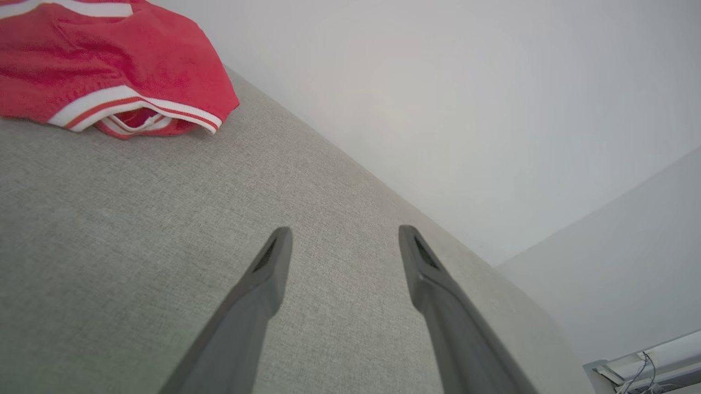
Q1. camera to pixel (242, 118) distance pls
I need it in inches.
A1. Around 11.7 in.

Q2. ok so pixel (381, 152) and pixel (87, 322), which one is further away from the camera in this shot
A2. Pixel (381, 152).

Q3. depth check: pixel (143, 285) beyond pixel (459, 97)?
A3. No.

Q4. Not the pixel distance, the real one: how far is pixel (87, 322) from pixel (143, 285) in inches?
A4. Around 1.1 in.

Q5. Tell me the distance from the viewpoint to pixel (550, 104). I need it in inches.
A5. Around 20.2 in.

